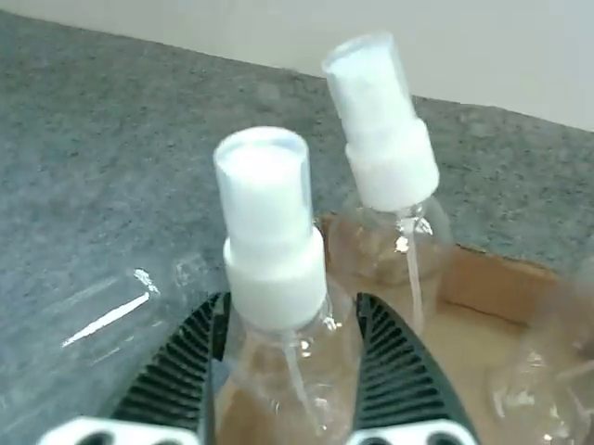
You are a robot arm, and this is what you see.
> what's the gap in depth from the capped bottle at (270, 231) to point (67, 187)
roughly 20.6 cm
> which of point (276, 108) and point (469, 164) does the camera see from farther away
point (276, 108)
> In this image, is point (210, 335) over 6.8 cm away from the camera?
yep
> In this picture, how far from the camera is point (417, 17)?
roughly 28.7 cm
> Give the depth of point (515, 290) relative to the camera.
roughly 19.0 cm
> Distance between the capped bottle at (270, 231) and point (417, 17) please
roughly 26.4 cm
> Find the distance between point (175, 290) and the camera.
roughly 23.1 cm
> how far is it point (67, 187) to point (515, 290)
roughly 28.0 cm
